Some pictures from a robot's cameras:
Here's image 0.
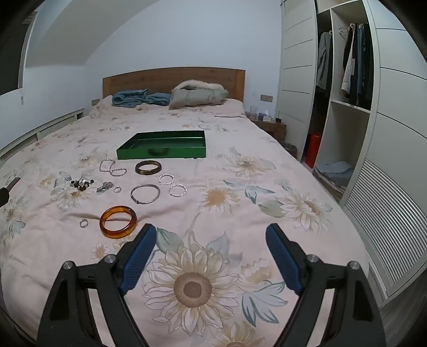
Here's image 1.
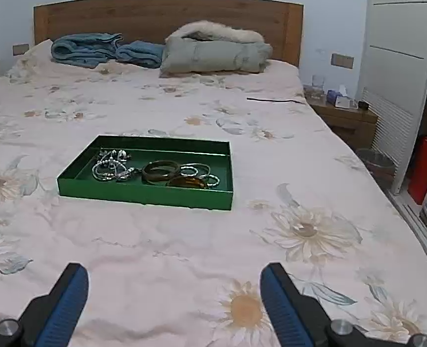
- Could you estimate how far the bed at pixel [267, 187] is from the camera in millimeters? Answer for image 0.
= 370
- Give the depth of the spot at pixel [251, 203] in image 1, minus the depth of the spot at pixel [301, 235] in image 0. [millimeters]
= 250
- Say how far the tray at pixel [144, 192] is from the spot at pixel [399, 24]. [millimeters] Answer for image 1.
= 1675
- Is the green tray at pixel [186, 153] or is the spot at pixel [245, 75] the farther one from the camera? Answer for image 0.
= spot at pixel [245, 75]
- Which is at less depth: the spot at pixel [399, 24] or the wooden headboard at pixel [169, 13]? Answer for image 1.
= spot at pixel [399, 24]
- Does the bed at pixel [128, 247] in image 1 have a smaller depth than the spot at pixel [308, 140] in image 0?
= yes
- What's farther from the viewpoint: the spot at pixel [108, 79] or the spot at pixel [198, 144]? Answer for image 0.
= spot at pixel [108, 79]
